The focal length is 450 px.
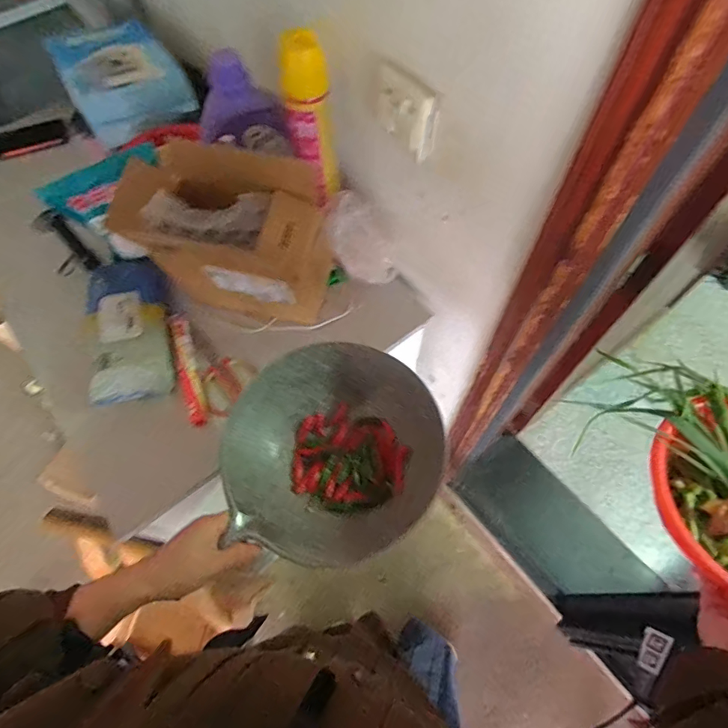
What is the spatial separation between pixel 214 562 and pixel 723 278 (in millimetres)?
1978

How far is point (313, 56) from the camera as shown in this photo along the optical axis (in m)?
0.577

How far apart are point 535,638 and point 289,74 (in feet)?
4.587

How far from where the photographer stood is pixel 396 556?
1.329 meters

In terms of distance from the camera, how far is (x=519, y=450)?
138.3cm

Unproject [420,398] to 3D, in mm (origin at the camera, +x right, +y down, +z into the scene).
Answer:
(63, 39, 499)

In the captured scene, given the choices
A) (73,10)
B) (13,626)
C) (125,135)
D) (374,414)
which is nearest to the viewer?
(13,626)

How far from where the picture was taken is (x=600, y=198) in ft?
1.366

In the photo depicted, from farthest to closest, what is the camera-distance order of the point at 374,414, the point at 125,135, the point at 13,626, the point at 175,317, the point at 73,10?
the point at 73,10 → the point at 125,135 → the point at 175,317 → the point at 374,414 → the point at 13,626

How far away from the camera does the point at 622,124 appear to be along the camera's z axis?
14.35 inches

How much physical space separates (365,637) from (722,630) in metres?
0.346

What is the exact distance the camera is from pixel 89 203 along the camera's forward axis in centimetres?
72.0

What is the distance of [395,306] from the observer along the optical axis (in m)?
0.809

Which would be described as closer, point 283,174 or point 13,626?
point 13,626

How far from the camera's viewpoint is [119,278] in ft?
2.597

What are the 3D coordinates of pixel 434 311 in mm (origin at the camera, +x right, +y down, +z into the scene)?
(125, -91, 797)

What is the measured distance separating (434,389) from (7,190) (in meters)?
1.182

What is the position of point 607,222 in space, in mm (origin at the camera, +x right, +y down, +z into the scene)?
(234, -136, 431)

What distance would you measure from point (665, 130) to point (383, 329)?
52.5cm

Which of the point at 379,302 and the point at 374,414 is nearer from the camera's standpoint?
the point at 374,414

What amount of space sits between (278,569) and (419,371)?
2.533 ft

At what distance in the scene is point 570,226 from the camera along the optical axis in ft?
1.507
